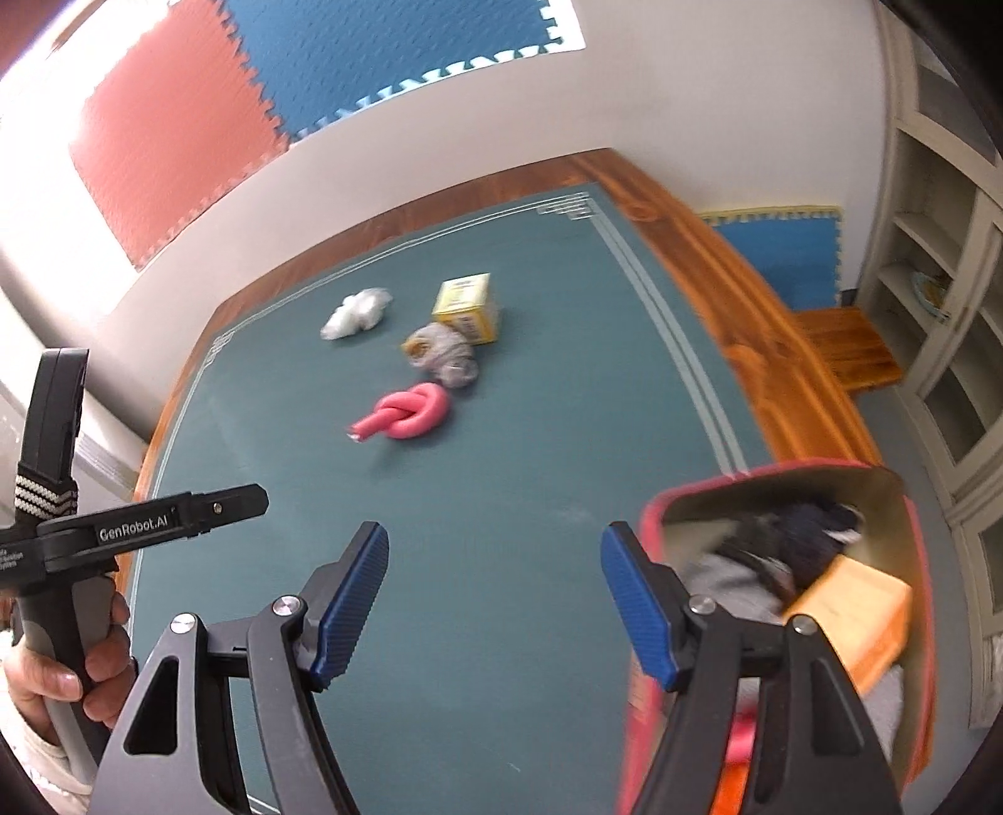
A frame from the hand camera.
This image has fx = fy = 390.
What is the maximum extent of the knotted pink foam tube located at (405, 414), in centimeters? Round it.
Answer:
Looks like 9 cm.
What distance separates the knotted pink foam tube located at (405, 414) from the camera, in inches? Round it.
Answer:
Close to 13 in.
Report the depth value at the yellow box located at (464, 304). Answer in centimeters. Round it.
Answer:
Depth: 33 cm.
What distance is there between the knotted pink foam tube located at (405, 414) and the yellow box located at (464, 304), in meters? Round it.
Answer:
0.11 m
